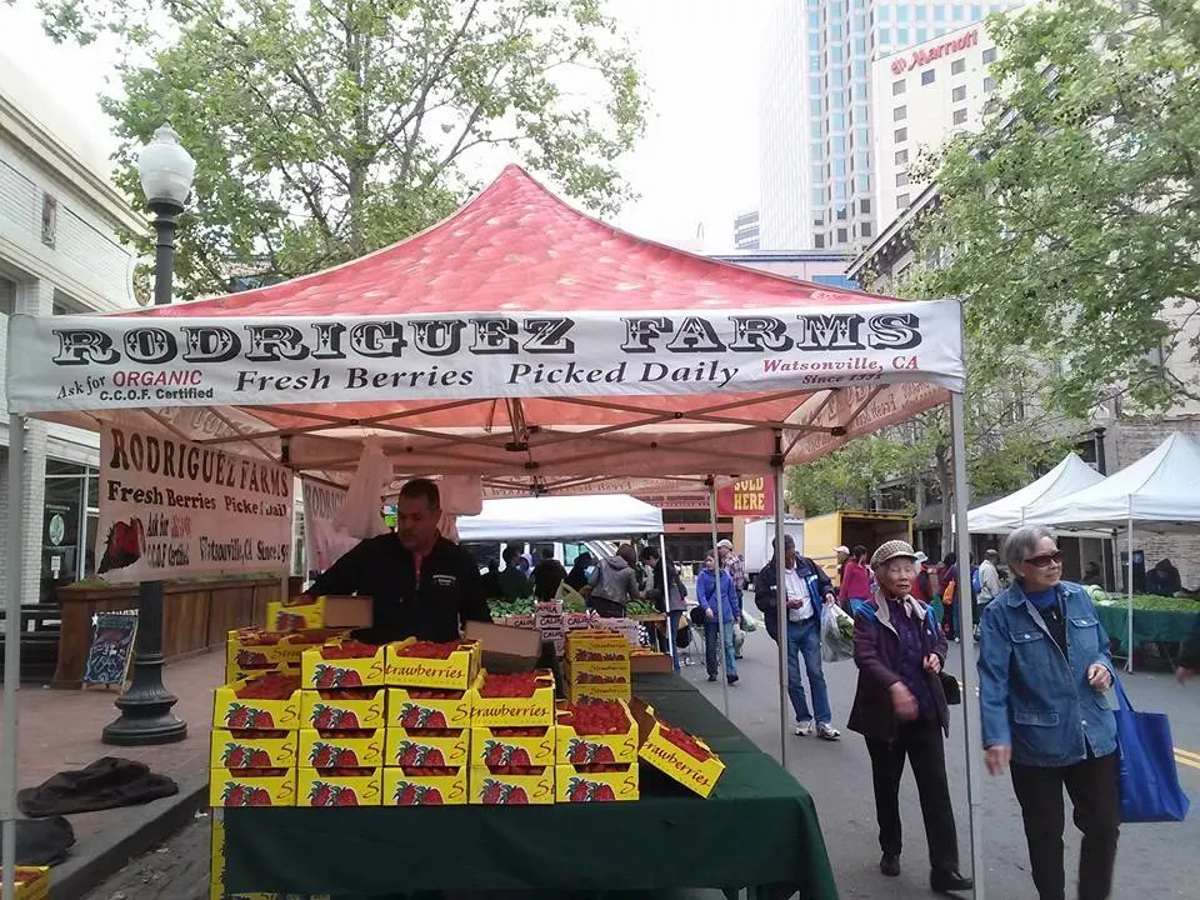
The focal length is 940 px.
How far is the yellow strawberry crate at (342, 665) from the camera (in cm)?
361.3
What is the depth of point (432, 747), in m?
3.561
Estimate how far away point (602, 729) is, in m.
3.562
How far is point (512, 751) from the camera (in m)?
3.553
